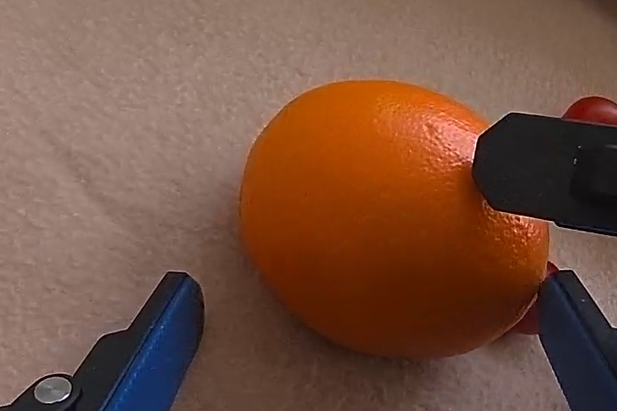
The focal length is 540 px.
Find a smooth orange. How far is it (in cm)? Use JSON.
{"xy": [370, 227], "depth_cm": 10.0}
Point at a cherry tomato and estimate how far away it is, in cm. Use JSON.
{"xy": [595, 108], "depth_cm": 21.0}
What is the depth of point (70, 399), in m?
0.068
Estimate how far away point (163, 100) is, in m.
0.147
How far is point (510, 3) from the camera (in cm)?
26.6
